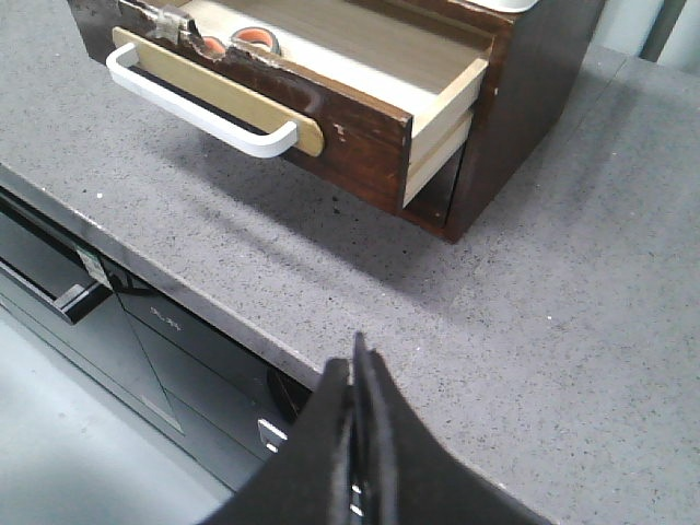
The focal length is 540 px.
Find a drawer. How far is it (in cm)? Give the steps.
Pixel: (375, 81)
Edges: (114, 29), (469, 130)
Size in pixels = sqrt((469 - 114)**2 + (130 - 29)**2) = 369 px
True size ~ 27.4 cm
Depth = focal length * true size / size in pixels = 540 * 27.4 / 369 = 40.1 cm
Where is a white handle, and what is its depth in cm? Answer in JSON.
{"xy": [264, 147], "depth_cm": 33.9}
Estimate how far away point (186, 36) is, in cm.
36.5
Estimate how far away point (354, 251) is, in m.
0.483
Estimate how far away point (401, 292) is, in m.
0.455
